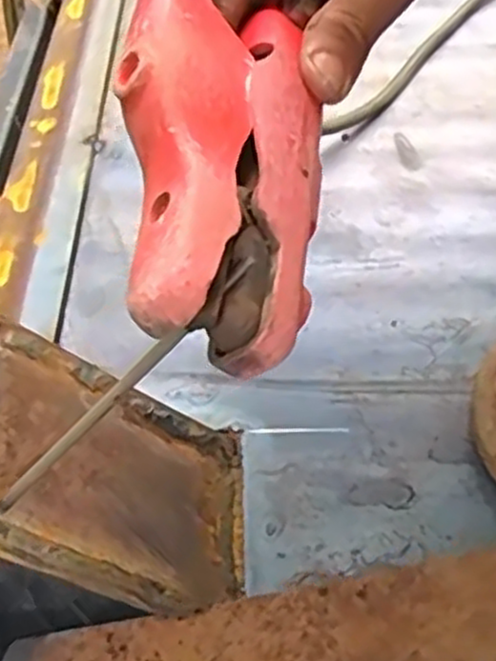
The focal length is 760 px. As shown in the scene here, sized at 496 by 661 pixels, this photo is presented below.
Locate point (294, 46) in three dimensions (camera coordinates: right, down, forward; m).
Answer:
(0.016, -0.098, 0.269)

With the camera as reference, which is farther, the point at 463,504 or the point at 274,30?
the point at 463,504

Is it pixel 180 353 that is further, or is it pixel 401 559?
pixel 180 353

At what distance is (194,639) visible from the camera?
0.807 feet

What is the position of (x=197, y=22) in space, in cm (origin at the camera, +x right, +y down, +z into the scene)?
(-1.5, -9.4, 23.8)

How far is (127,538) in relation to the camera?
31.3 cm

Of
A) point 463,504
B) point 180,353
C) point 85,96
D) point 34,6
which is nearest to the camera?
point 463,504

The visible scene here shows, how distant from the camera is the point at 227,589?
1.099 ft

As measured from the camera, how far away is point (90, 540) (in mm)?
296

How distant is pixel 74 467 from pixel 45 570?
0.049 m

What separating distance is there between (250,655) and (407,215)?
0.351 metres

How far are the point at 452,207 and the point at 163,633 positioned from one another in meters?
0.363

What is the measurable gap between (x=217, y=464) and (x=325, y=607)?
0.162 m

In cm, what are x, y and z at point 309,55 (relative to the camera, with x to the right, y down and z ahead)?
(2.1, -9.3, 26.4)

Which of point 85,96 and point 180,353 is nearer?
point 180,353

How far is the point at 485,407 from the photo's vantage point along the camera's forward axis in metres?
0.382

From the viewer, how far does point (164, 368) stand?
0.421m

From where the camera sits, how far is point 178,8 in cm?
23.5

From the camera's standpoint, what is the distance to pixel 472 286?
1.540 ft

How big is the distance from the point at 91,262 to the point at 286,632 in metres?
0.315

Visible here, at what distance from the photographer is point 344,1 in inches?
10.62

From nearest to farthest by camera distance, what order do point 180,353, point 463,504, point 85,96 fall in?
point 463,504
point 180,353
point 85,96

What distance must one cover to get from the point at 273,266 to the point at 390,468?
191 mm
